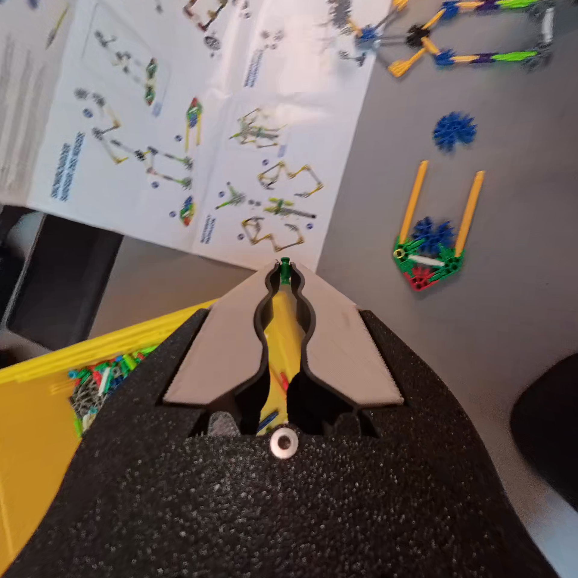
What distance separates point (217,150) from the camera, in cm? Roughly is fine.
It's about 28 cm away.
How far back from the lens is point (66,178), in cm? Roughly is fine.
Estimated at 23 cm.
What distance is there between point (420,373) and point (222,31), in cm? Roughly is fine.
About 40 cm.
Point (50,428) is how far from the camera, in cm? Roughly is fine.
The depth is 26 cm.
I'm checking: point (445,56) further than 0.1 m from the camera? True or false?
true
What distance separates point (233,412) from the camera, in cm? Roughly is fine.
Maybe 7 cm.
